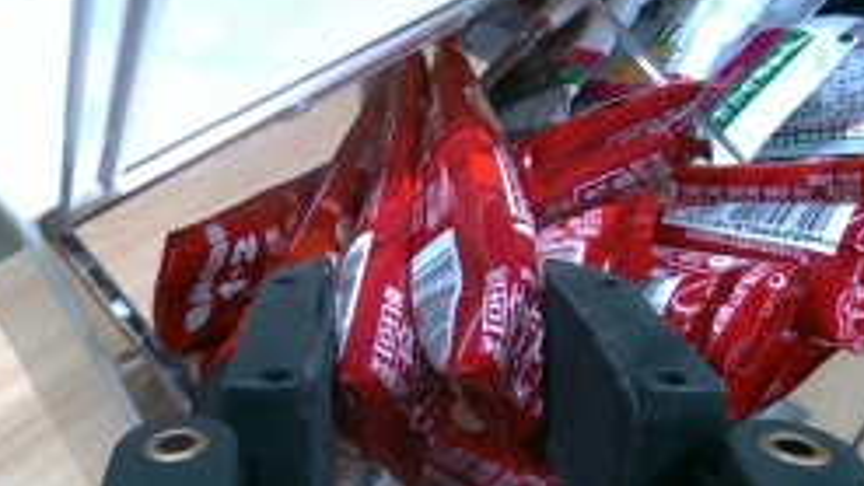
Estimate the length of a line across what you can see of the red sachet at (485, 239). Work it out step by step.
Actual size ≈ 1.8 cm
Opposite edges: (414, 239), (533, 239)
Apparent size = 533 − 414 = 119 px
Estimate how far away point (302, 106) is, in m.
0.114
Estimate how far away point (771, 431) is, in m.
0.069
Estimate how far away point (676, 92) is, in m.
0.148
